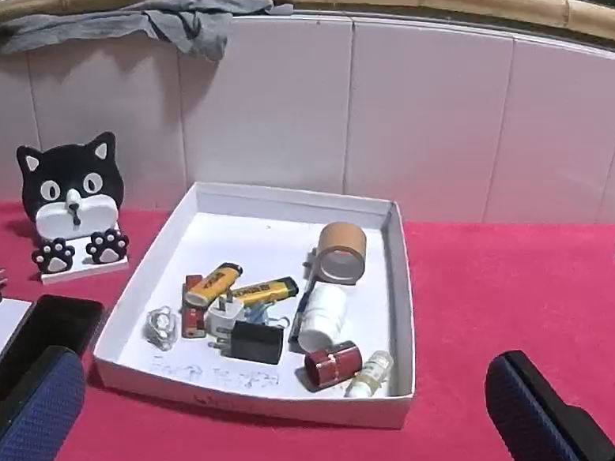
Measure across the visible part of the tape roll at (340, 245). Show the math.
Real size ≈ 4.9 cm
Edge pixels: (316, 251), (365, 254)
Size in pixels = √((365 - 316)² + (254 - 251)²) = 49 px
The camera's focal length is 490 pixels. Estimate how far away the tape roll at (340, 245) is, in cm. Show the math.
Distance from the camera = focal length · real size / size in pixels = 490 · 4.9 / 49 = 49.0 cm
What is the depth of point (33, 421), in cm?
8.0
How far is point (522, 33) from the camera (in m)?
0.516
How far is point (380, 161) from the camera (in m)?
0.580
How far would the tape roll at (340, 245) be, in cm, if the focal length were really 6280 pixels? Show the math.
Distance from the camera = focal length · real size / size in pixels = 6280 · 4.9 / 49 = 628.0 cm
